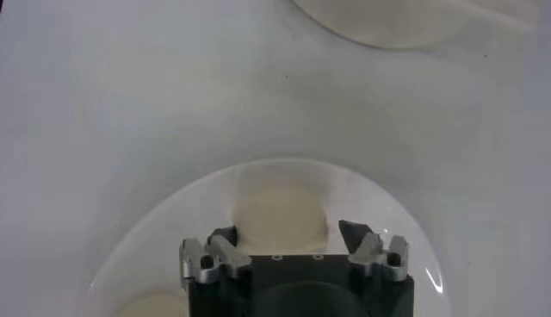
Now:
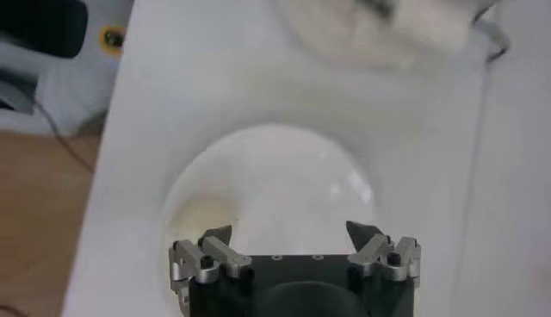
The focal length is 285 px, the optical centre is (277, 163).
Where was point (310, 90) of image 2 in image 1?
[324, 94]
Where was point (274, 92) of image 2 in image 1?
[265, 101]
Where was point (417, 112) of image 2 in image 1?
[491, 113]
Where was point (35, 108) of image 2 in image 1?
out of view
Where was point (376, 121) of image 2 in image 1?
[431, 132]
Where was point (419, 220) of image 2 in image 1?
[506, 278]
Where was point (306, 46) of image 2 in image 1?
[314, 23]
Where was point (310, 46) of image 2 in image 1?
[319, 23]
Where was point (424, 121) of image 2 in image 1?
[503, 125]
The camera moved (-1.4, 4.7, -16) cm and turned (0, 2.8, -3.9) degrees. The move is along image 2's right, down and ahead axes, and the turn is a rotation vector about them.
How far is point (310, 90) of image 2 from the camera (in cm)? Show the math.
In image 1: (324, 94)
Lens distortion: small
Corrected for the turn = (324, 94) rotated by (0, -2.8, 3.9) degrees = (314, 97)
Shift in y = 97 - 90 = 7 px, too small to triangulate
Depth ≈ 42.6 cm
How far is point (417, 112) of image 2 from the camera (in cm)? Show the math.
In image 1: (491, 113)
Lens distortion: small
Corrected for the turn = (491, 113) rotated by (0, -2.8, 3.9) degrees = (473, 128)
Shift in x = 473 - 417 = 56 px
Pixels from centre = 473 - 277 = 196 px
Depth = (focal length * move right - pixels from centre * move ahead) / shift = (285 * (-1.4) - 196 * (-16)) / 56 = (-399 - (-3136)) / 56 = 2737 / 56 = 48.9 cm
